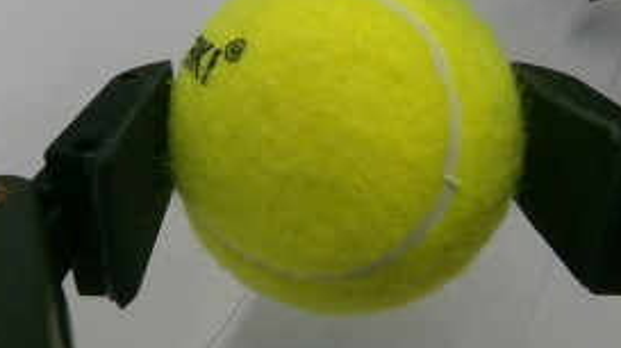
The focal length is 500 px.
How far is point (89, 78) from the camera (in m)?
0.218
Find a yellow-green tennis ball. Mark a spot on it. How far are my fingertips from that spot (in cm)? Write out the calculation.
Where the fingertips would meet: at (328, 117), depth ≈ 10.8 cm
Yellow-green tennis ball: at (344, 117), depth ≈ 6.2 cm
Ahead = object depth − fingertip depth = 6.2 − 10.8 = -4.6 cm
Right of the fingertips ≈ 0.0 cm
Down from the fingertips ≈ 0.2 cm
Straight-line distance = √(ahead² + right² + down²) = √((-4.6)² + 0.0² + 0.2²) = 4.6 cm
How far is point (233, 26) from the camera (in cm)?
7.0
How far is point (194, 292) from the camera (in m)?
0.174
